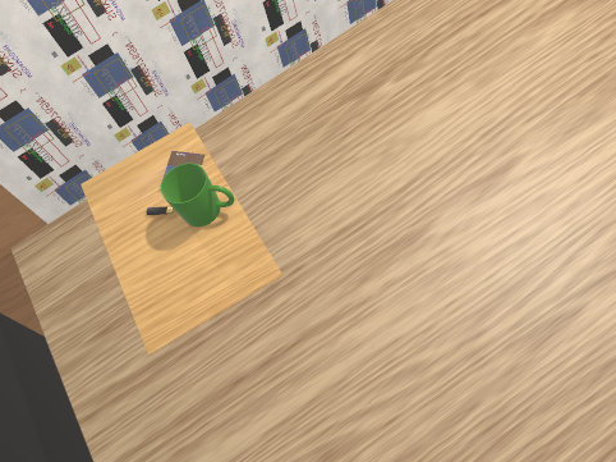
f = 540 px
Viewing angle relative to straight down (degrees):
32
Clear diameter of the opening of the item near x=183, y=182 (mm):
81
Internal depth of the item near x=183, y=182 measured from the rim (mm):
86
